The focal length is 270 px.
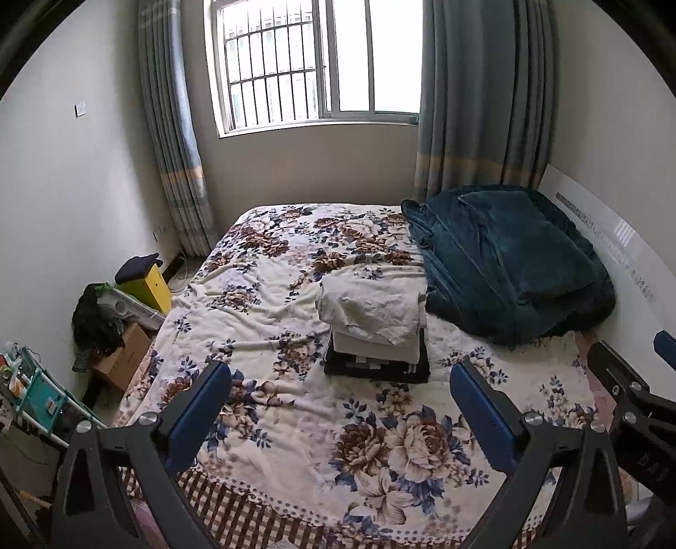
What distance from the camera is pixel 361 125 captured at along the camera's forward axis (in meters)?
1.478

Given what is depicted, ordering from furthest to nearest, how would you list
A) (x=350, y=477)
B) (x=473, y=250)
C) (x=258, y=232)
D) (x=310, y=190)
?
(x=310, y=190)
(x=258, y=232)
(x=473, y=250)
(x=350, y=477)

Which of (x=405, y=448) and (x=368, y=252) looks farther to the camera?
(x=368, y=252)

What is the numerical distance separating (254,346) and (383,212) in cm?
107.3

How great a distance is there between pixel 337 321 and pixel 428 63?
4.875 ft

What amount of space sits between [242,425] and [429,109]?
1697 millimetres

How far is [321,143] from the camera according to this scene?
159.3 centimetres

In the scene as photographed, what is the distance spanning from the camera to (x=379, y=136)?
1.501 m

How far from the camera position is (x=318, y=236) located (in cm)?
131.8

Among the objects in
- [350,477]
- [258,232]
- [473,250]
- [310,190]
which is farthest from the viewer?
[310,190]

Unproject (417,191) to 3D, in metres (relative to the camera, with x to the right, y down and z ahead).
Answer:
(0.506, -0.531, 1.567)

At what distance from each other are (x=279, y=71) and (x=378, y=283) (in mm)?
1738

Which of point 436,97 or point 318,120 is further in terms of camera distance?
point 318,120

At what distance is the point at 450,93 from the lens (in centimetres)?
114.0

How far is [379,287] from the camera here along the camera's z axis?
769 mm

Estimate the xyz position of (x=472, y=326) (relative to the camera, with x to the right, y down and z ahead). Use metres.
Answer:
(0.487, 0.187, 0.853)

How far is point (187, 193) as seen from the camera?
1.723m

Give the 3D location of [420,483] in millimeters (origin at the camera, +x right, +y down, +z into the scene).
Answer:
(192, 485, 447)

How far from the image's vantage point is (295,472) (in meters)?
0.481

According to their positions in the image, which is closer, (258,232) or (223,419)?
(223,419)

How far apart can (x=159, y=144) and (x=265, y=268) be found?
56.31 inches

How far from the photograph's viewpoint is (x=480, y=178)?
1.417 m

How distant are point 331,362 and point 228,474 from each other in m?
0.429
